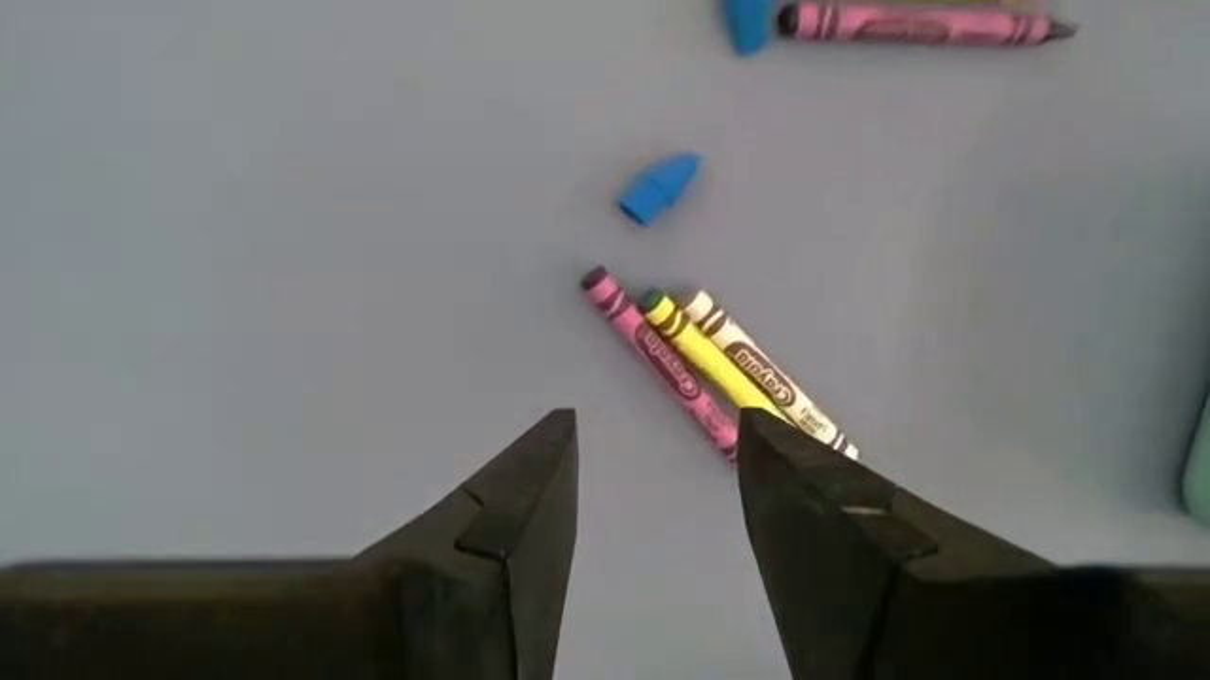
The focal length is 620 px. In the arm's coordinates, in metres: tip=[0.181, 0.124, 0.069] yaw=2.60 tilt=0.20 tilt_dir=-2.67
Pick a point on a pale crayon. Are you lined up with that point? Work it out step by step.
Pale crayon: at (719, 359)
Going straight down, the gripper lands at: (611, 350)
Error right in the image ≈ 0.032 m
Error up in the image ≈ -0.003 m
Image right, in the arm's axes = (cos(yaw), sin(yaw)) = (cos(2.60), sin(2.60)) = (-0.857, 0.516)
Image up, in the arm's axes = (-sin(yaw), cos(yaw)) = (-0.516, -0.857)
Move = error right * image right + error up * image up = 0.032 * (-0.857, 0.516) + (-0.003) * (-0.516, -0.857) = (-0.026, 0.019) m
New position = tip + move = (0.181, 0.124) + (-0.026, 0.019) = (0.155, 0.143) m
Distance to move = sqrt((-0.026)^2 + 0.019^2) = 0.032 m
Lined up (within 0.02 m)? 0.032 >= 0.02, so no
